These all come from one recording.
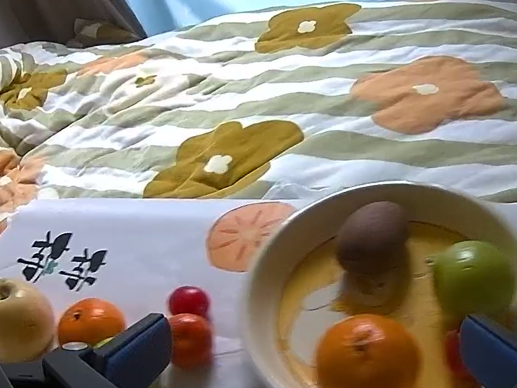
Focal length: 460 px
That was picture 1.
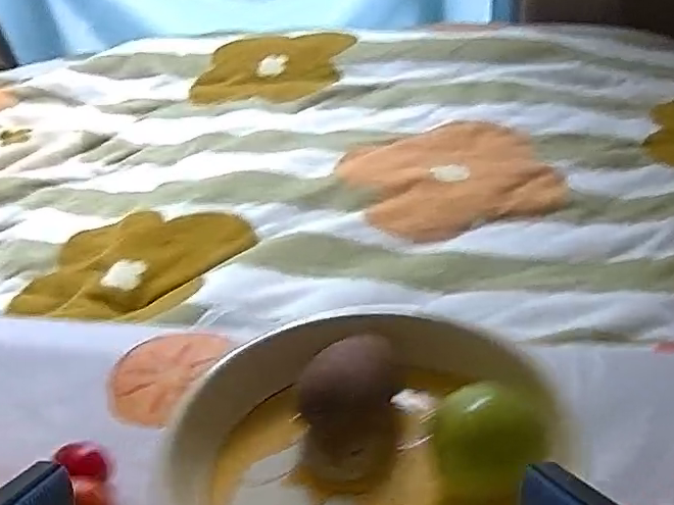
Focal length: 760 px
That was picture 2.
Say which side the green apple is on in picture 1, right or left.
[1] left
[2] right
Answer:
2
